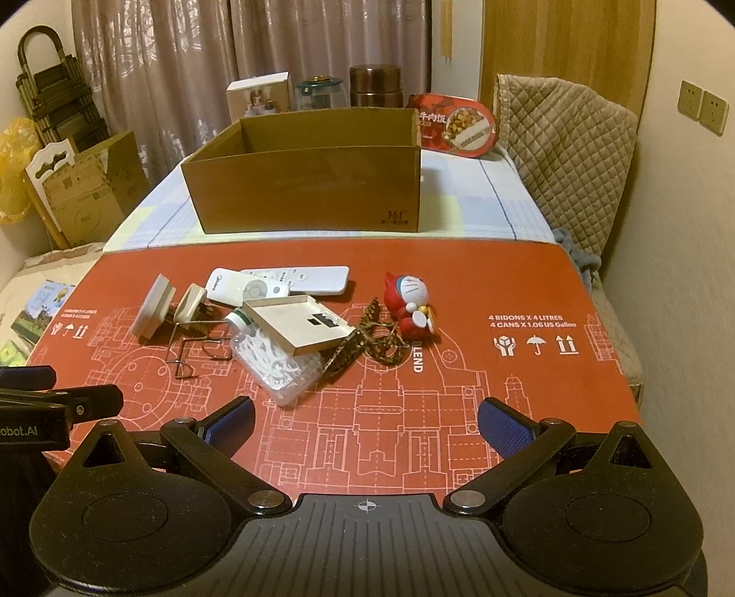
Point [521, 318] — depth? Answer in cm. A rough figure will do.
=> 36 centimetres
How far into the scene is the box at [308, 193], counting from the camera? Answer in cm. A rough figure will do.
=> 44 centimetres
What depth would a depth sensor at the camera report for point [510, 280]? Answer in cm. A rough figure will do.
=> 40 centimetres
